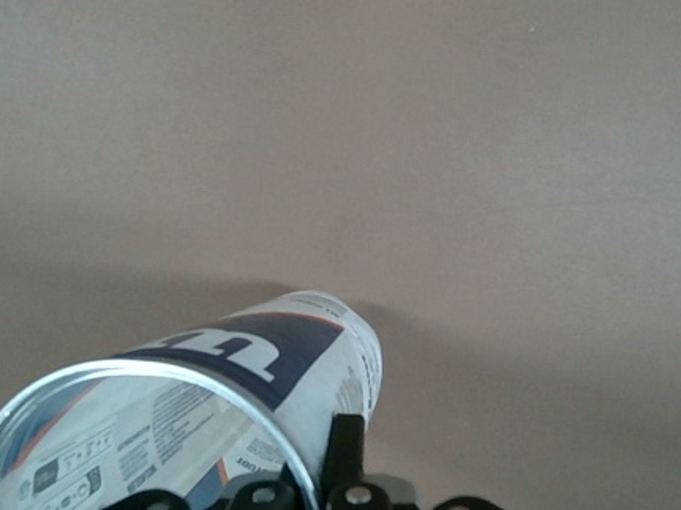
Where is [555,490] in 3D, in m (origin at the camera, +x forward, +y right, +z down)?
(0.365, 0.130, 0.142)

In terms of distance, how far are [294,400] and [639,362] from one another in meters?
0.285

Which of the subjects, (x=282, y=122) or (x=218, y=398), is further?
(x=282, y=122)

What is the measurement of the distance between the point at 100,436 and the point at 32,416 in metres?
0.033

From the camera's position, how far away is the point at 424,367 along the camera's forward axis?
0.359m

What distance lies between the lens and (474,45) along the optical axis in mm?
342

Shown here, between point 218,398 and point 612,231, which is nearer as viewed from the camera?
point 218,398

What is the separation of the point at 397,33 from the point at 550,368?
8.44 inches

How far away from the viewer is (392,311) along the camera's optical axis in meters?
0.357

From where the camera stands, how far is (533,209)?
350 mm

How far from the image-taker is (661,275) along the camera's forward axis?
13.88 inches

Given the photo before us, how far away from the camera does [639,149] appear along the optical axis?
1.136 feet

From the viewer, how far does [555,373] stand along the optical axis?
0.359m

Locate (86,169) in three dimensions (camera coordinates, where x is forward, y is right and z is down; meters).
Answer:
(0.352, -0.144, -0.049)

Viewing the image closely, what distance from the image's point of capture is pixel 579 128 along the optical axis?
346 mm

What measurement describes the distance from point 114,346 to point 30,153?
0.391 ft

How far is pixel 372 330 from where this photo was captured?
0.348 m

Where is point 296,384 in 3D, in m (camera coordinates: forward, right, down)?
(0.155, -0.011, 0.032)

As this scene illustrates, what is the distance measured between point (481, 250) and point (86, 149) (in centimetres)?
23.3

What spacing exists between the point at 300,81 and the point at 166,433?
21.4cm
